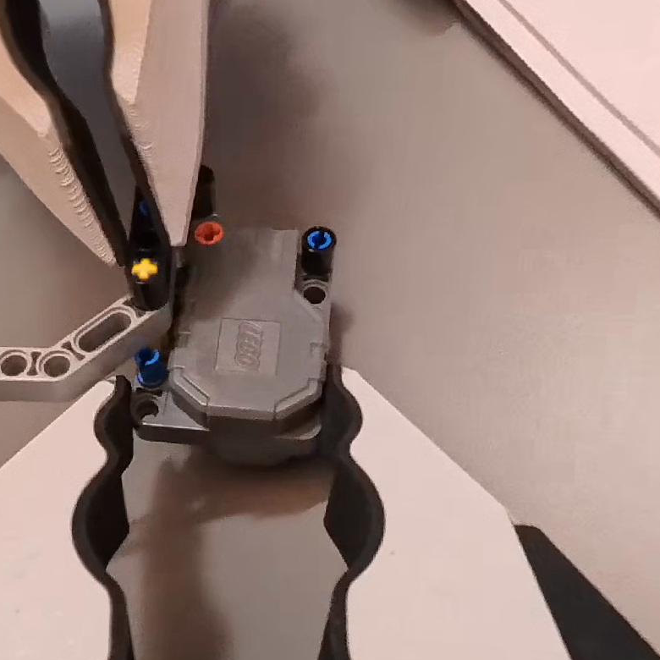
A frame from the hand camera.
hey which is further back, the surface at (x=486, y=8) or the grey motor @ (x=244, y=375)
Looks like the surface at (x=486, y=8).
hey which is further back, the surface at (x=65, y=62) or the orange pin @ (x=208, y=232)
Looks like the surface at (x=65, y=62).
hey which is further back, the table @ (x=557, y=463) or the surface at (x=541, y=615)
Looks like the table @ (x=557, y=463).
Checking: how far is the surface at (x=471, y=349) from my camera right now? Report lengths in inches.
Depth: 6.0 in.
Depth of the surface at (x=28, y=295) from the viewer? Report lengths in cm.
About 21.9 cm from the camera.
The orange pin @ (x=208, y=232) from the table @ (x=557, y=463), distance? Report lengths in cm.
They're about 8.4 cm apart.
